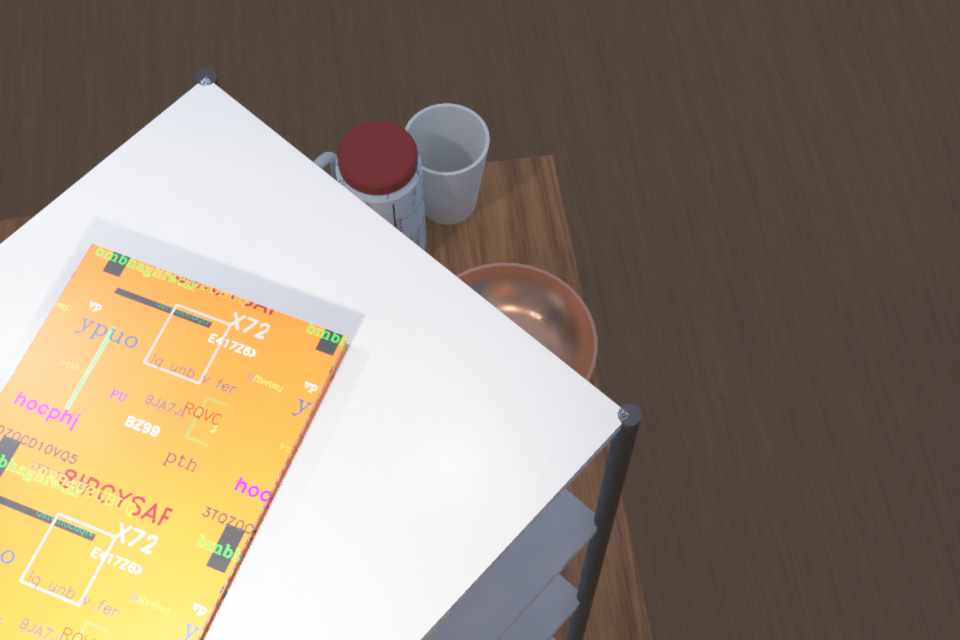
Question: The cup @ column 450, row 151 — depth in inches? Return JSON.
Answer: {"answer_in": 51.2}

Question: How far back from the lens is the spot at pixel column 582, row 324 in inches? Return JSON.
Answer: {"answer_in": 48.6}

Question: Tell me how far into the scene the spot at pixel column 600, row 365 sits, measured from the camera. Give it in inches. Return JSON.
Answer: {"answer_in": 89.0}

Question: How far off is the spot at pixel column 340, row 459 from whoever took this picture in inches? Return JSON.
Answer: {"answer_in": 27.2}

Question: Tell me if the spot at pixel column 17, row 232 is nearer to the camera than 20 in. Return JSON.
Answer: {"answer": false}

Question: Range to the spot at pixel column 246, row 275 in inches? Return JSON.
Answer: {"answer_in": 29.0}

